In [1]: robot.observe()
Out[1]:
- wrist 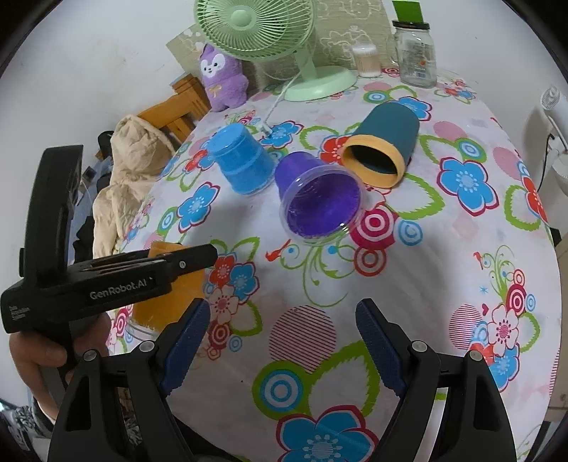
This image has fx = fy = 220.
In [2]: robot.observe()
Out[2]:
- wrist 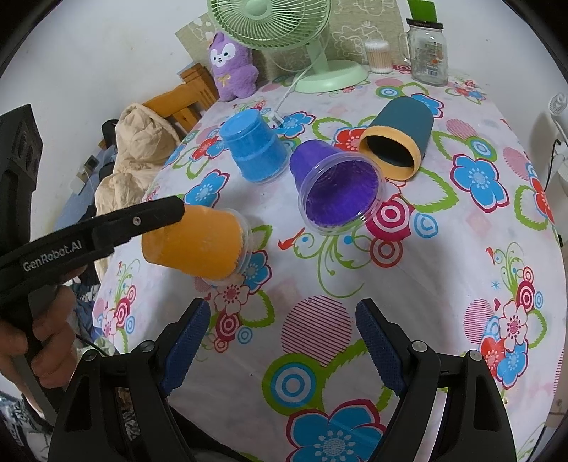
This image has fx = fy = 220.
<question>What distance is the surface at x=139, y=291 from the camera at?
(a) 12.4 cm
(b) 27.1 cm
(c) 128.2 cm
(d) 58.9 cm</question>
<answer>b</answer>
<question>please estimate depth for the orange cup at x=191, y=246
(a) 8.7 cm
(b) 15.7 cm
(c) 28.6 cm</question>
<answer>b</answer>
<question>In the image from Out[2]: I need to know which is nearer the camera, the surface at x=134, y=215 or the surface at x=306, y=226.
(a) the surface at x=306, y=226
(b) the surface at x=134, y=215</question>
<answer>b</answer>
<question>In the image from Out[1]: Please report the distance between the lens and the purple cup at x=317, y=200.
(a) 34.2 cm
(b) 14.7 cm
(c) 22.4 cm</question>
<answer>c</answer>
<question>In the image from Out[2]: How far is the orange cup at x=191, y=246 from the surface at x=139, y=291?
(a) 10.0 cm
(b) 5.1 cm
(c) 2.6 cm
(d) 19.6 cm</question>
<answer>d</answer>
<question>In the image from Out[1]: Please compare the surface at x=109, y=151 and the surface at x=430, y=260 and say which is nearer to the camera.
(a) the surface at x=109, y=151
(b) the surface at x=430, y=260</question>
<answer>b</answer>
